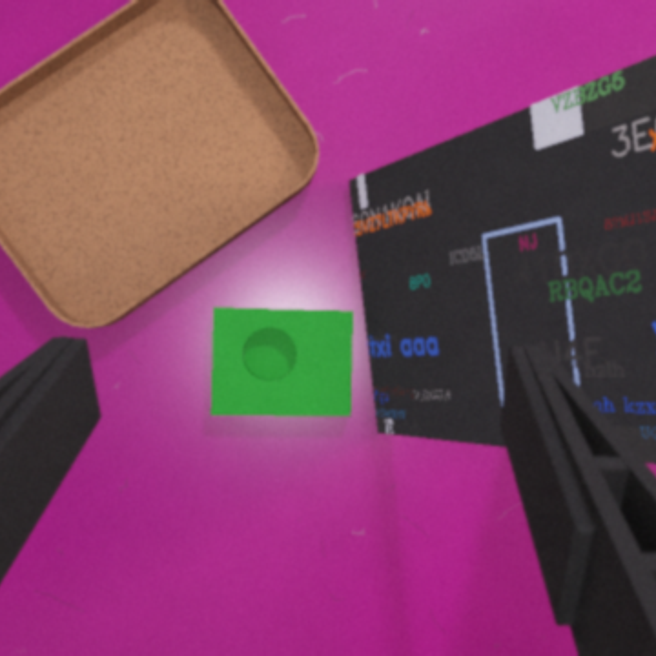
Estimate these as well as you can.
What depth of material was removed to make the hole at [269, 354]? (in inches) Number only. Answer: 0.3
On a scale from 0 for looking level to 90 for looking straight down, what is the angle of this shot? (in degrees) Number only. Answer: 87
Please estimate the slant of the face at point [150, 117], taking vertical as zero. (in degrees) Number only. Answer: 90
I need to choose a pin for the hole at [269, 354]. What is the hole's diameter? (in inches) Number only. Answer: 1.0
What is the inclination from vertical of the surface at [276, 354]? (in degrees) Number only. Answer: 90
